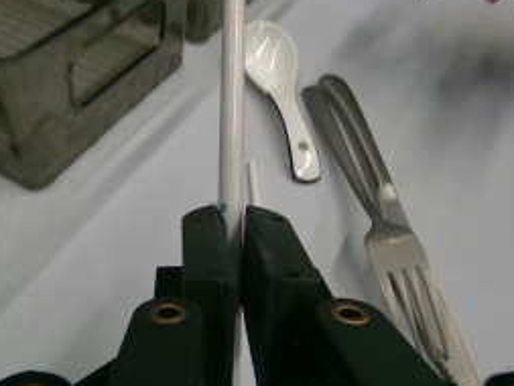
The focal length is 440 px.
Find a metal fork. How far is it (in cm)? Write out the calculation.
Position in the image: (397, 246)
Edges: (366, 248), (411, 229)
Size in the image = √((411 − 366)² + (248 − 229)²) = 49 px
Actual size ≈ 2.2 cm
Depth = focal length × actual size / size in the image = 440 × 2.2 / 49 = 19.8 cm
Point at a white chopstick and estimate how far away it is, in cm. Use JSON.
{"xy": [230, 94], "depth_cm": 12.1}
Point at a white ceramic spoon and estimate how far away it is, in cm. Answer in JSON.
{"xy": [275, 68], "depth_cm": 30.3}
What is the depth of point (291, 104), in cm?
27.2
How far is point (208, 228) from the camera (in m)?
0.094
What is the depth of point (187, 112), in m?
0.279
